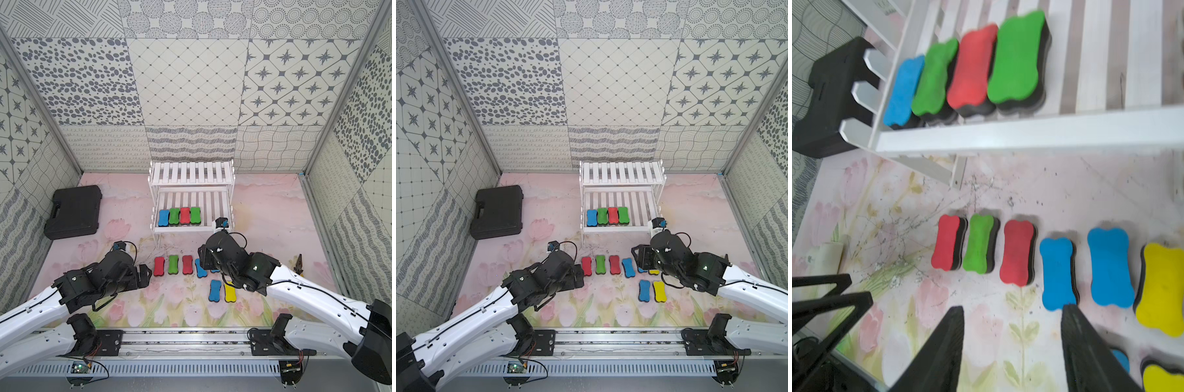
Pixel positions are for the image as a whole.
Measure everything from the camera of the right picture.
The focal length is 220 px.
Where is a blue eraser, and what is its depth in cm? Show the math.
Position in the image: (1058, 273)
Opposite edges: (1043, 274), (1074, 273)
Size in pixels = √((1074 − 1043)² + (274 − 273)²) = 31 px
True size ≈ 3.3 cm
Depth = focal length × true size ÷ size in pixels = 220 × 3.3 ÷ 31 = 23.4 cm
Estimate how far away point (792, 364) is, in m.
0.172
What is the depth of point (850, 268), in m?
0.407
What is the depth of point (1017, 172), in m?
0.313
